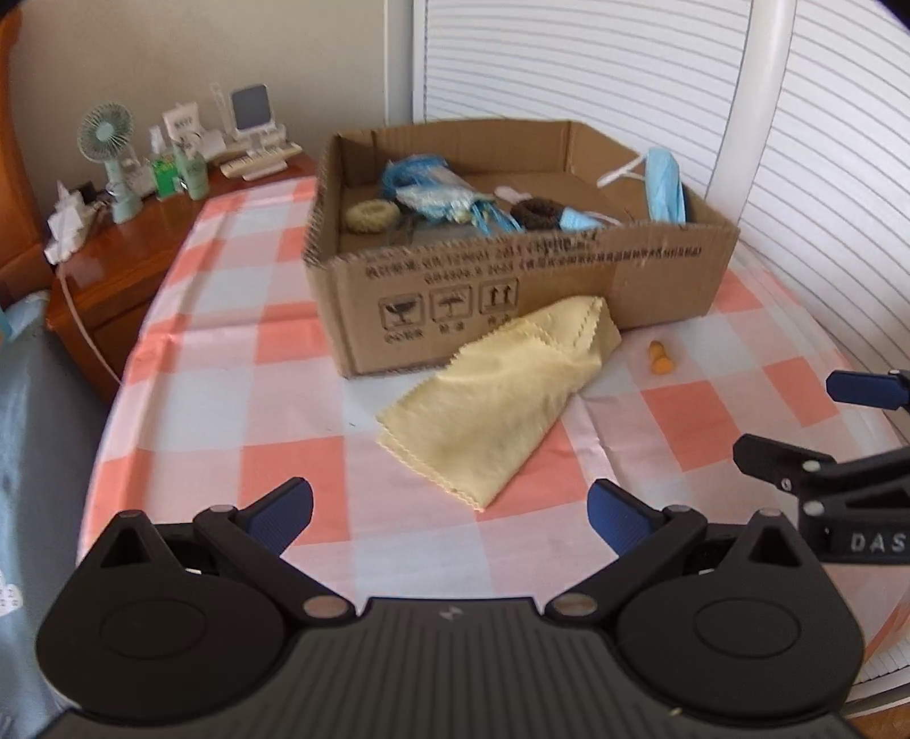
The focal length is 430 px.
Operator: i need the depth for the yellow cloth at pixel column 466, row 430
Robot: 203 mm
Operator: Edge to edge, how wide is the yellow cloth at pixel column 466, row 430?
Robot: 62 mm
Operator: How far is the cardboard box at pixel column 393, row 306 from where the picture was taken?
Robot: 197 mm
Operator: Could you tell me how long the yellow cloth at pixel column 466, row 430 is in the real world?
Robot: 115 mm
